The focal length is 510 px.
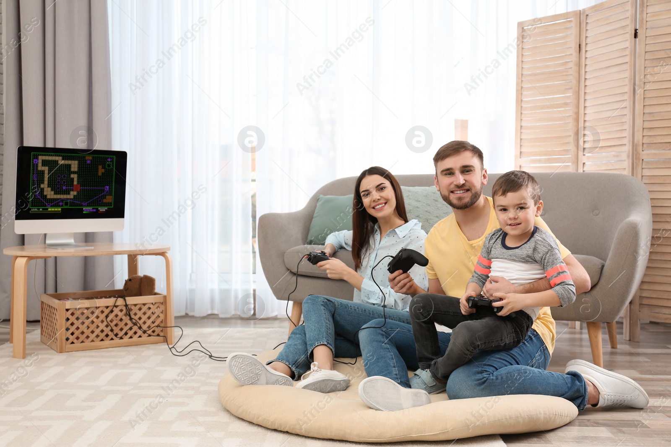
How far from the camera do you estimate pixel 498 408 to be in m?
1.29

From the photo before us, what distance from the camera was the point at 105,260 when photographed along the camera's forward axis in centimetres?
315

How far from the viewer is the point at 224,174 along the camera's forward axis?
328cm

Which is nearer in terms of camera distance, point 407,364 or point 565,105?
point 407,364

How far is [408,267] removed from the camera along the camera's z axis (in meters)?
1.61

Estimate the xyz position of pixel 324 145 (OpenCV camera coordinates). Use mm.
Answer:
(-69, -505, 3293)

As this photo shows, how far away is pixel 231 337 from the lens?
2.60m

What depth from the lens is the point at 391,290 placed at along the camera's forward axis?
5.93ft

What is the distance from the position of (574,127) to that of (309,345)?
2.09 meters

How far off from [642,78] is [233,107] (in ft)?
7.59

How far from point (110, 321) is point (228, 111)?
5.06ft

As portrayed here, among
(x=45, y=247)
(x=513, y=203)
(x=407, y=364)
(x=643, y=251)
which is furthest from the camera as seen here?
(x=45, y=247)

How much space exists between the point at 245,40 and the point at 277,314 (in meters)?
1.76

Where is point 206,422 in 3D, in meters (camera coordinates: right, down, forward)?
(-0.36, 0.56, 1.42)

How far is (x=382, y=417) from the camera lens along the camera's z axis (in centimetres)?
127

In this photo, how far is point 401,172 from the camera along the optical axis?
3.28 meters

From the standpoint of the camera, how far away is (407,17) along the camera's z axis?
3244 millimetres

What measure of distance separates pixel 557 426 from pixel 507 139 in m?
2.23

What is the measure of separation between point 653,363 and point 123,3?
351 cm

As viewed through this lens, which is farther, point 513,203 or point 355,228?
point 355,228

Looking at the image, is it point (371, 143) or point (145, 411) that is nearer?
point (145, 411)

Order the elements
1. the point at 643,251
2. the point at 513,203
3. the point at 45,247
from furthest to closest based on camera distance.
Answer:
the point at 45,247
the point at 643,251
the point at 513,203

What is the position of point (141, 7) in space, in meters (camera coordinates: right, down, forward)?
(-1.23, -1.38, 3.25)
